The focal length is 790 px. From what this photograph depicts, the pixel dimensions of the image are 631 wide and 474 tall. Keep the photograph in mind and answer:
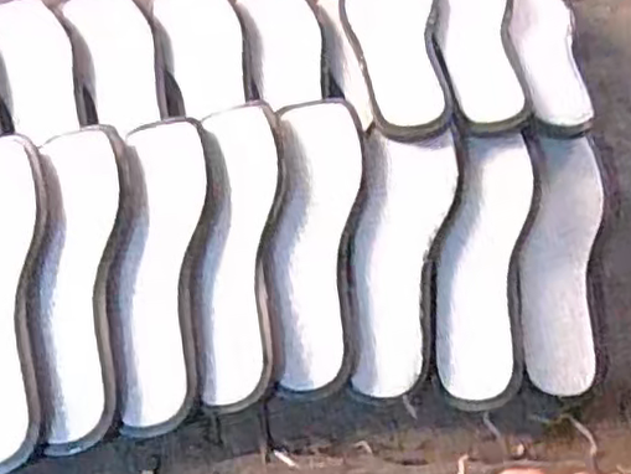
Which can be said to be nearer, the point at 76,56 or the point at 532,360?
the point at 532,360

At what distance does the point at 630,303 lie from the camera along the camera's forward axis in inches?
25.51

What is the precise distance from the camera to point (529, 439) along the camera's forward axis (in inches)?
22.90

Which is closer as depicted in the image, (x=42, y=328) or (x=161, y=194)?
(x=42, y=328)

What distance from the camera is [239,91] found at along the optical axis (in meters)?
0.718

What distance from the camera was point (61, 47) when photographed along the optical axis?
2.389 feet

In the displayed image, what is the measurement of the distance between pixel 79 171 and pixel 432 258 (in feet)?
0.941

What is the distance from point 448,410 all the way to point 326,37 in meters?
0.369

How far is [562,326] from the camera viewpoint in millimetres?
619

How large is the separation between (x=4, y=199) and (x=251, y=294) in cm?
20.5

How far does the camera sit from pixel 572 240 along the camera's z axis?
65.1cm

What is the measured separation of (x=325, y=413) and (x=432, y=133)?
25.2 centimetres

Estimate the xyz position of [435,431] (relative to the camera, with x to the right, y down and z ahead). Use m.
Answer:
(0.088, 0.142, 0.582)

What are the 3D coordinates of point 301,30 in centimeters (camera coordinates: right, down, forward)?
(-1.3, -19.7, 75.6)

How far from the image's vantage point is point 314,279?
60.7cm

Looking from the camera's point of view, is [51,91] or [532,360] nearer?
[532,360]

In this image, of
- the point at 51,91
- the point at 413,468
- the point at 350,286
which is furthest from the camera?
the point at 51,91

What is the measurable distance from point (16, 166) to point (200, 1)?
0.266m

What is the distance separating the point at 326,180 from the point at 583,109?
24.2cm

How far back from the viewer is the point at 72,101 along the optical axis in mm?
695

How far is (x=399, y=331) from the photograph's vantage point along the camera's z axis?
59.5 centimetres

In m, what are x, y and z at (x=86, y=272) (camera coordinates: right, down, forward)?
(-0.171, 0.026, 0.589)

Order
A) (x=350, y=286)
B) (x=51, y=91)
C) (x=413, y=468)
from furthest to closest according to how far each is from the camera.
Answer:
(x=51, y=91) > (x=350, y=286) > (x=413, y=468)
